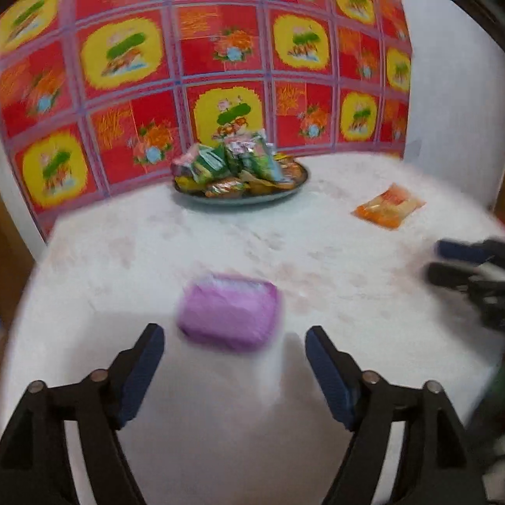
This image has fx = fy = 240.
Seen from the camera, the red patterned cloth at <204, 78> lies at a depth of 271 mm.
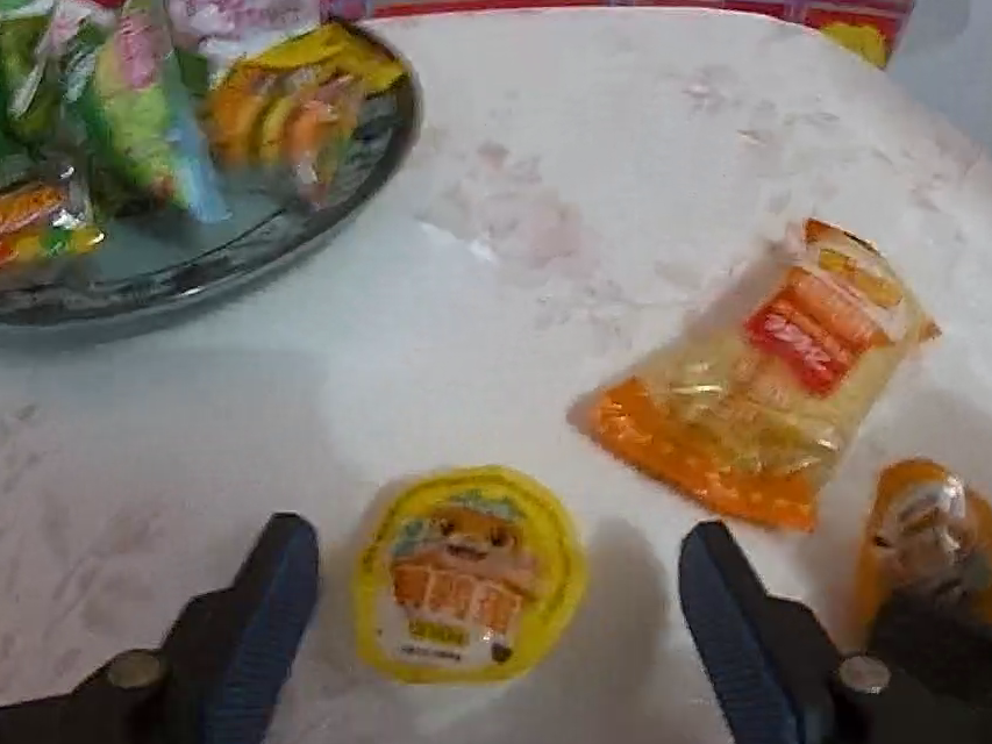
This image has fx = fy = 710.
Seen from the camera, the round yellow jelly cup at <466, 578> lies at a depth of 108 mm.
